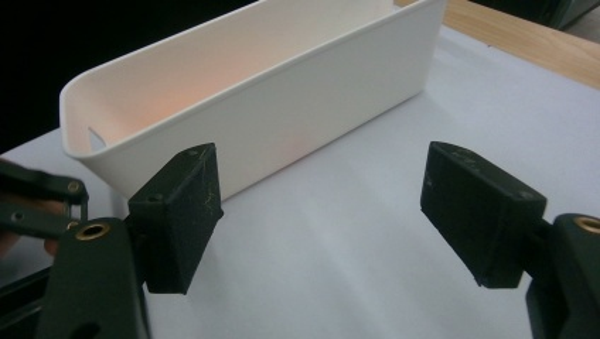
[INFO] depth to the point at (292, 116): 22 cm
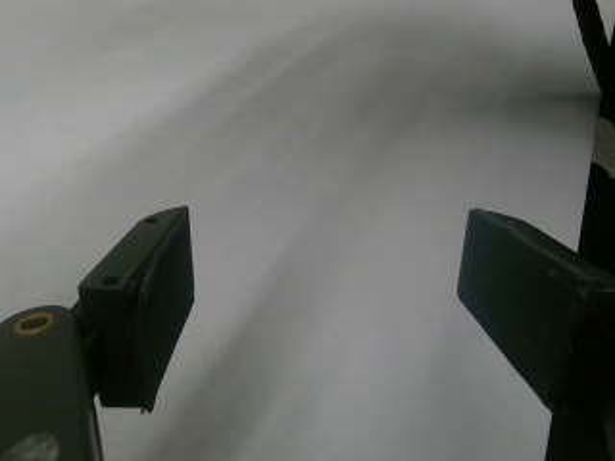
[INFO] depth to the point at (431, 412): 15 cm
